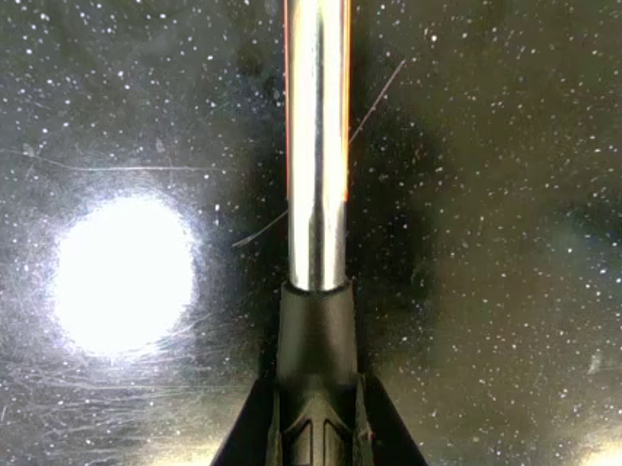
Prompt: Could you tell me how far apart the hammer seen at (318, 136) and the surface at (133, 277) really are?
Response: Best guess: 46 millimetres.

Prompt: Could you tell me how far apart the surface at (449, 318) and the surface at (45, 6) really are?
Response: Best guess: 91 millimetres.

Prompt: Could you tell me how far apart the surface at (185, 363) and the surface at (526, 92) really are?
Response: Best guess: 83 millimetres.

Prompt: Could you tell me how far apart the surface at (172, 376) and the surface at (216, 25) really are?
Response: Best guess: 68 millimetres.

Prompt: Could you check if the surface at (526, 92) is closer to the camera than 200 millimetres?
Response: Yes.

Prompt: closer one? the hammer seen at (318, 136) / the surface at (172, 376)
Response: Should be the hammer seen at (318, 136).

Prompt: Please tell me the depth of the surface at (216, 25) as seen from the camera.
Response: Somewhere near 80 millimetres.

